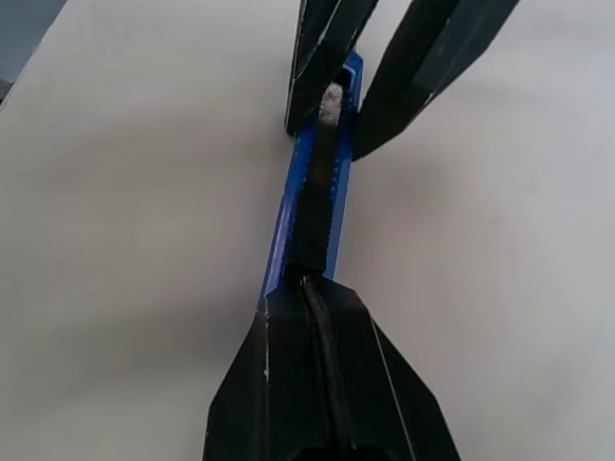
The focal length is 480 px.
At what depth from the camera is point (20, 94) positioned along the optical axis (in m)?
0.11

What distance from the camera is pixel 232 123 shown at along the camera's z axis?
118 mm

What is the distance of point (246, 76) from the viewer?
0.406 feet

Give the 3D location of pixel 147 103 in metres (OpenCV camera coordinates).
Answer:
(-0.039, -0.031, 0.116)

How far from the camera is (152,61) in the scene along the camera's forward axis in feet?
0.40

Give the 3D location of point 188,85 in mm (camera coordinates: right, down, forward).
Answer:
(-30, -36, 120)

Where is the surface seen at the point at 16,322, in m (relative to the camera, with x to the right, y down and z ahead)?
(-0.057, 0.018, 0.089)

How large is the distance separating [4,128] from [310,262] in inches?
2.95

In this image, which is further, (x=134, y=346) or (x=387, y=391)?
(x=134, y=346)

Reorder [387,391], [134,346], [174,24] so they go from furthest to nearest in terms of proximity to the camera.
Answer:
[174,24]
[134,346]
[387,391]

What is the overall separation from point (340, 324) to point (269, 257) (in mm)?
40

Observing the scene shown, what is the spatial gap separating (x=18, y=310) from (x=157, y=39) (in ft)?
0.25

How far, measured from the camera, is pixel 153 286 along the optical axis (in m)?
0.10

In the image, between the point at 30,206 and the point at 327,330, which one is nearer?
the point at 327,330

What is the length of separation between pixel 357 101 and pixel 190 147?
0.149 ft

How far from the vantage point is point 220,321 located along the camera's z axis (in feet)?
0.33

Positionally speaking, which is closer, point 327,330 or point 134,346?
point 327,330

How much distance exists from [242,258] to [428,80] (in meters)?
0.05

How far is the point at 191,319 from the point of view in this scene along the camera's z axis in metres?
0.10

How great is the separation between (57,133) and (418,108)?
3.20 inches

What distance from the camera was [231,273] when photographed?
0.10m

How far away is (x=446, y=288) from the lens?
11.6 cm

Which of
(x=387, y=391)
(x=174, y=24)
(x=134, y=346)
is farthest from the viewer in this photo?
(x=174, y=24)
